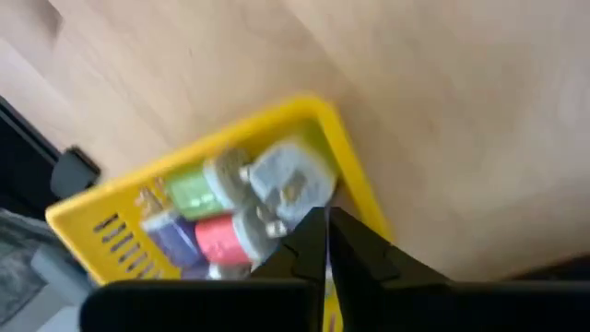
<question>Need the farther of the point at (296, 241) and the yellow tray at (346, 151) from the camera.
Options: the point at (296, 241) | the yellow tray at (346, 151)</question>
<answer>the yellow tray at (346, 151)</answer>
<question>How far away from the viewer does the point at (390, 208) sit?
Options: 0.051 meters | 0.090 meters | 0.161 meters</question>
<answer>0.161 meters</answer>
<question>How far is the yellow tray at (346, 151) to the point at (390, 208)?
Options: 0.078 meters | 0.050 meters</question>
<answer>0.078 meters</answer>
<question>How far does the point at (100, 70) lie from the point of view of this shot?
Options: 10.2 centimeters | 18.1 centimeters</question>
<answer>18.1 centimeters</answer>
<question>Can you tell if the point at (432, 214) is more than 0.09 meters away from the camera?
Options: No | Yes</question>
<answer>Yes</answer>
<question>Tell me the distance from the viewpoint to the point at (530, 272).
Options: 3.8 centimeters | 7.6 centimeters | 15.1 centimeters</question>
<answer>15.1 centimeters</answer>
